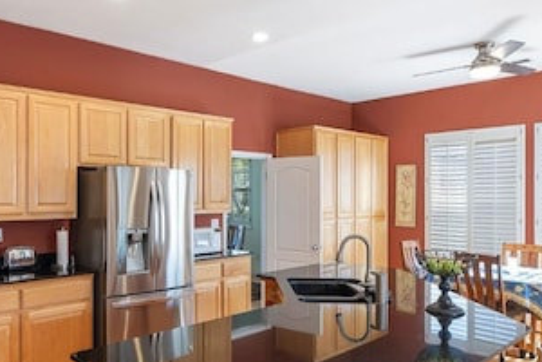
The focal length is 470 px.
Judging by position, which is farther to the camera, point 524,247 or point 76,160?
point 524,247

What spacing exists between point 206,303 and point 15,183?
2.00 m

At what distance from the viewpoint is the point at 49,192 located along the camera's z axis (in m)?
3.38

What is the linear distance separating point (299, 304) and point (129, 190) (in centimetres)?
167

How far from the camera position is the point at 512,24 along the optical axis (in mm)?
4084

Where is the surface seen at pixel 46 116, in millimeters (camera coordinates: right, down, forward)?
(-1734, -487, 3372)

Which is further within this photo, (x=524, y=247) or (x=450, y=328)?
(x=524, y=247)

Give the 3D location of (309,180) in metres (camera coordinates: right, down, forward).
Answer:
(0.40, 0.00, 5.45)

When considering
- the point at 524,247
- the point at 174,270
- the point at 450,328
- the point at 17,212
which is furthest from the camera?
the point at 524,247

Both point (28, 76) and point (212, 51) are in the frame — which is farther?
point (212, 51)

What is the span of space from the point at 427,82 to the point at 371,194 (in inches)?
61.7

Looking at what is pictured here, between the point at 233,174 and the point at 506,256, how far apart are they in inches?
123

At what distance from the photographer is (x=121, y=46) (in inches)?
165

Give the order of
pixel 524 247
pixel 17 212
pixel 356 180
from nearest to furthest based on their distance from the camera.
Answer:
1. pixel 17 212
2. pixel 524 247
3. pixel 356 180

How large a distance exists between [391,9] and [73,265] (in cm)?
313

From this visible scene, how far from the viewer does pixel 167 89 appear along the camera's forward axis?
4.67 meters

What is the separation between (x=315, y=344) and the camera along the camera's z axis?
1.85 m

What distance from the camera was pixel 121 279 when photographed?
3.43 metres

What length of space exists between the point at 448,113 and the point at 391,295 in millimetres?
4173

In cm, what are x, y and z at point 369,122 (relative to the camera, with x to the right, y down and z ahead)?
(136, -84, 709)

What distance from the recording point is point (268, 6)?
11.2ft

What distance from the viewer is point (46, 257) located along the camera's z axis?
3.58 meters

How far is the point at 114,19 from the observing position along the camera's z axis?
3.53 m
